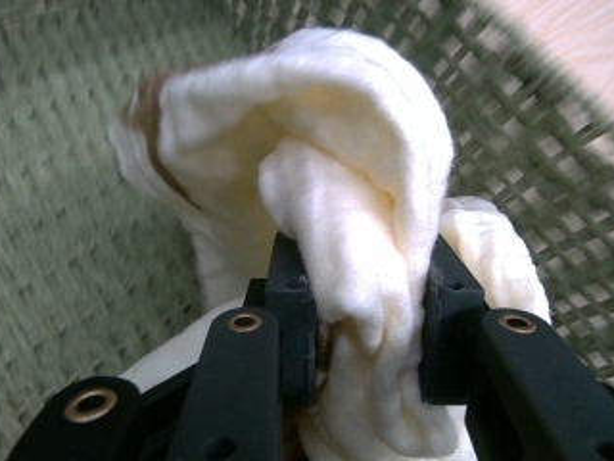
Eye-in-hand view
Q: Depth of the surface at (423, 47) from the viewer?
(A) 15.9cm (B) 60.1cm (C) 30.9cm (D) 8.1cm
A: A
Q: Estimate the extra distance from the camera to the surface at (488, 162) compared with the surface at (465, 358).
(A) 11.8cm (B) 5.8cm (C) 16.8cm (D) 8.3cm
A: D
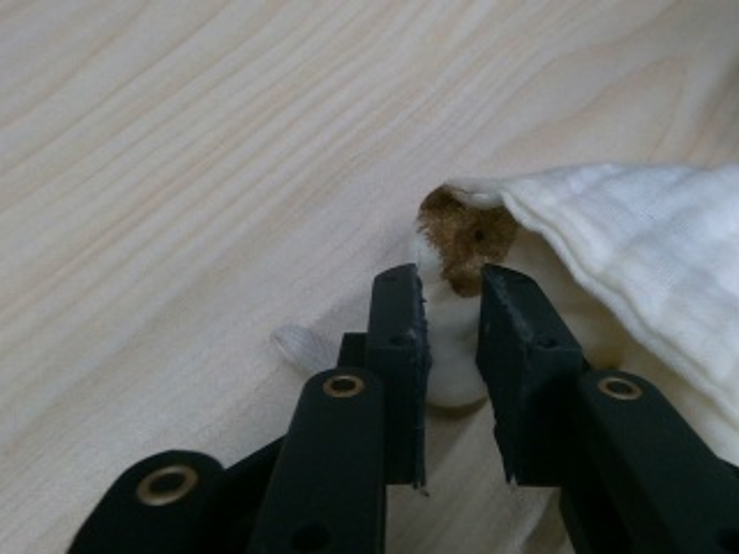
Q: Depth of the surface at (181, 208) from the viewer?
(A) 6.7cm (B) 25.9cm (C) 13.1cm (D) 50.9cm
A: C
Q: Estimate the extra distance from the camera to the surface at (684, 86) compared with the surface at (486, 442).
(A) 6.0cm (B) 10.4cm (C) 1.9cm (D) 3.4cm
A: D
